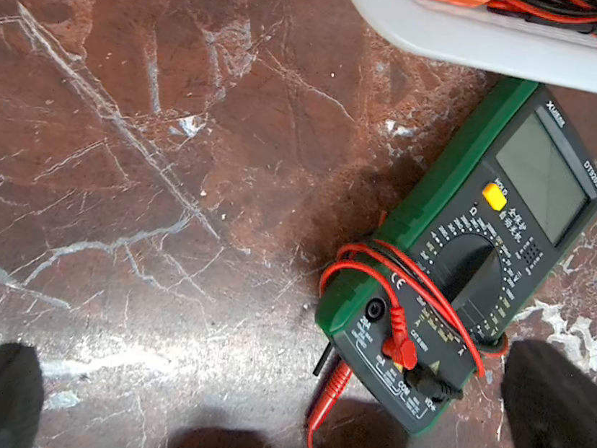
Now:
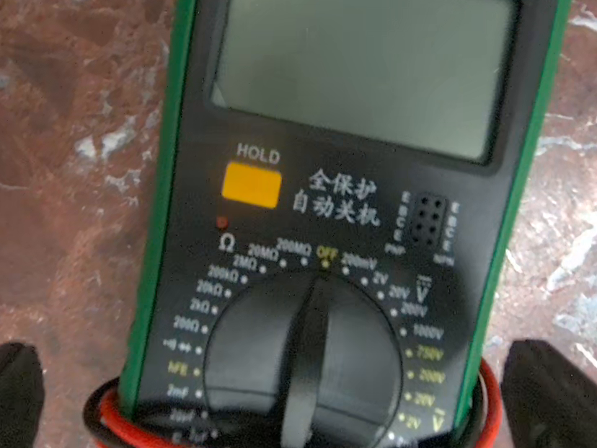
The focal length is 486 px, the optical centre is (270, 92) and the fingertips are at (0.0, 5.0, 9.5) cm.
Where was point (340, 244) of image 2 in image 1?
[504, 240]
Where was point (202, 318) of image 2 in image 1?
[449, 233]
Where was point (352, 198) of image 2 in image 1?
[517, 226]
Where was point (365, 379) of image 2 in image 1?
[483, 298]
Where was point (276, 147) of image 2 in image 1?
[507, 189]
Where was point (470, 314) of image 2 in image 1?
[524, 297]
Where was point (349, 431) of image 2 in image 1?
[468, 315]
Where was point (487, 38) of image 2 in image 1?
[574, 204]
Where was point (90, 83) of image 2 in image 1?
[411, 100]
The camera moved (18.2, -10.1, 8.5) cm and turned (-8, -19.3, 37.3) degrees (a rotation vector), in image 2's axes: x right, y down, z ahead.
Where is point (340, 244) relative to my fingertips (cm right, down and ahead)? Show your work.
Match in image 1: (504, 240)
Lens distortion: small
Without the rotation = (504, 240) rotated by (8, 19.3, -37.3) degrees = (777, -75)
Parallax in x = 777 - 340 = 437 px
Pixels from centre = 777 - 270 = 507 px
Depth = (focal length * move right - pixels from centre * move ahead) / parallax = (486 * 18.2 - 507 * 8.5) / 437 = (8845.2 - 4309.5) / 437 = 4535.7 / 437 = 10.4 cm
Right of the camera: about 1.5 cm
Down from the camera: about 3.0 cm
From the fingertips = (right, down, depth) - fingertips = (1.5, 3.0, 10.4) - (0.0, 5.0, 9.5) = (1.5, -2.0, 0.9) cm
Would closing now pinch that exact spot? no
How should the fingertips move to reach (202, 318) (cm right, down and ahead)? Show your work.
Match in image 1: (449, 233)
Lens distortion: small
Without the rotation = (449, 233) rotated by (8, 19.3, -37.3) degrees = (697, -35)
Parallax in x = 697 - 202 = 495 px
Pixels from centre = 697 - 270 = 427 px
Depth = (focal length * move right - pixels from centre * move ahead) / parallax = (486 * 18.2 - 427 * 8.5) / 495 = (8845.2 - 3629.5) / 495 = 5215.7 / 495 = 10.5 cm
Right of the camera: about -1.5 cm
Down from the camera: about 4.6 cm
From the fingertips = (right, down, depth) - fingertips = (-1.5, 4.6, 10.5) - (0.0, 5.0, 9.5) = (-1.5, -0.4, 1.0) cm
Would closing now pinch that exact spot? maybe
